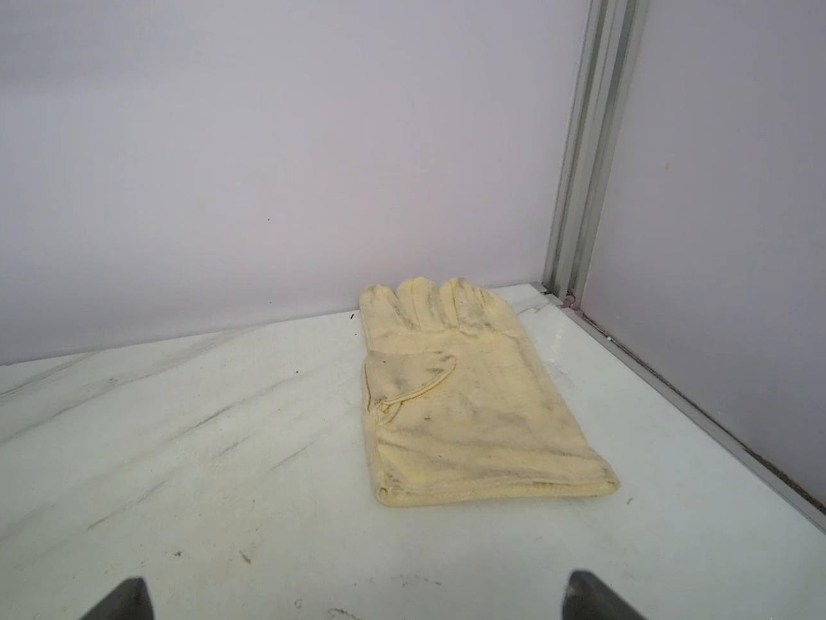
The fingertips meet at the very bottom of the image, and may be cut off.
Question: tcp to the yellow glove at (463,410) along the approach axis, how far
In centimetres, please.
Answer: roughly 18.0 centimeters

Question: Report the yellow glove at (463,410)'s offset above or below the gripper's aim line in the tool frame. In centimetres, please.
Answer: down 7.3 centimeters

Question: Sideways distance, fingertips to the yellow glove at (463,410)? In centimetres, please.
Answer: right 7.3 centimeters

